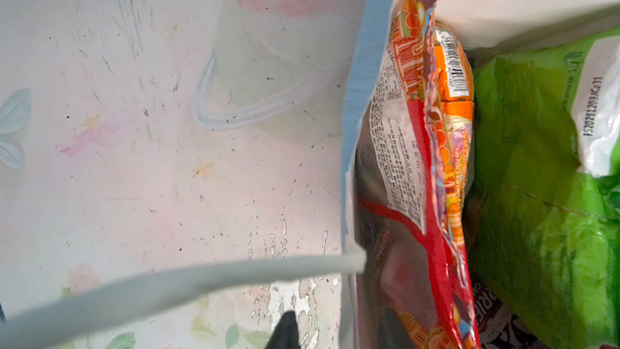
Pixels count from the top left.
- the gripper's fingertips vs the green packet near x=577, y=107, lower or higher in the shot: lower
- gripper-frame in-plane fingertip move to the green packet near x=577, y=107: 10cm right and 3cm up
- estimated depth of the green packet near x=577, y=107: 14cm
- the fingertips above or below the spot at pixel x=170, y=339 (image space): above
